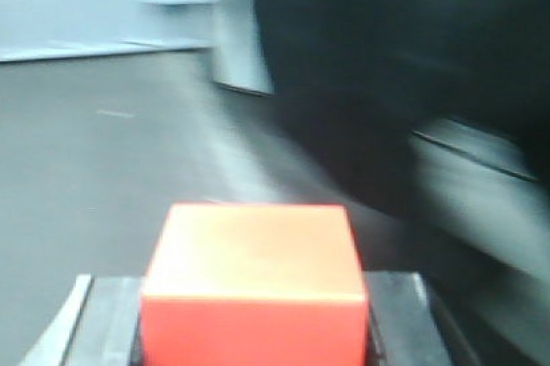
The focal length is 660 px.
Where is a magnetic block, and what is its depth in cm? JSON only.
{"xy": [253, 297], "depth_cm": 8.9}
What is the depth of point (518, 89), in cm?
26.8
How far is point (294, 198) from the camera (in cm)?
59.9
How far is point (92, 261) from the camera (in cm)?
51.0
